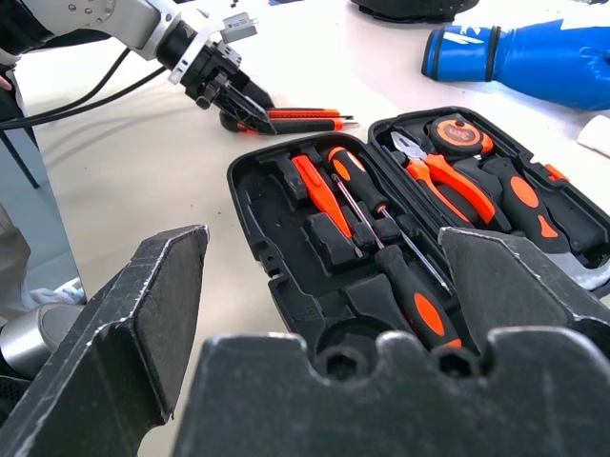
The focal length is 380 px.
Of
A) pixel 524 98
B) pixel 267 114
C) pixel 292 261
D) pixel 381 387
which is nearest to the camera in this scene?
pixel 381 387

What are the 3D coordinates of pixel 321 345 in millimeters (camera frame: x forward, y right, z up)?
(238, 14, -75)

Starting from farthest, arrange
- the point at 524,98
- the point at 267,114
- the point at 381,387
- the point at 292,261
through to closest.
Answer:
the point at 524,98, the point at 267,114, the point at 292,261, the point at 381,387

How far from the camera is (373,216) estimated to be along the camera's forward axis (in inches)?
12.34

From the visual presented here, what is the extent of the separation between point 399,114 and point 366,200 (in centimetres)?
17.1

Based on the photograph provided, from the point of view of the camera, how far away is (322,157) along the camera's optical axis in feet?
1.17

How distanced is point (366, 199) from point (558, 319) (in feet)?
0.86

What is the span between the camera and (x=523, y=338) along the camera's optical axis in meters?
0.05

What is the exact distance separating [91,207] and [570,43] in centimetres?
49.4

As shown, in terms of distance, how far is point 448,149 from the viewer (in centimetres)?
36.1

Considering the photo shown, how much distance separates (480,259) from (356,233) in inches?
8.28

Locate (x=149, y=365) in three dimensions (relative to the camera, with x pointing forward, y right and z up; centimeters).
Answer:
(6.1, -2.5, -2.3)

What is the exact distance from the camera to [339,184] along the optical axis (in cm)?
32.9

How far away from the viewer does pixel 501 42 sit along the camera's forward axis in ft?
1.37

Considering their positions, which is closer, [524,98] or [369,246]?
[369,246]

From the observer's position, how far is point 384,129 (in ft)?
1.26

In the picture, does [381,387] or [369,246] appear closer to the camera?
[381,387]

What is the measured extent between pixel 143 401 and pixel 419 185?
296 mm

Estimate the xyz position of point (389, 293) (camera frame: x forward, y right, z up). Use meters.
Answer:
(0.257, 0.061, -0.045)

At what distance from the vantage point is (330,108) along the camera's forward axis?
445 mm

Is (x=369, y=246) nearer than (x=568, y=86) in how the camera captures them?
Yes

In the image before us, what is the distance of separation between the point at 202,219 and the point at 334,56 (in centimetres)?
34.8

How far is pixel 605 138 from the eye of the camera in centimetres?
38.3
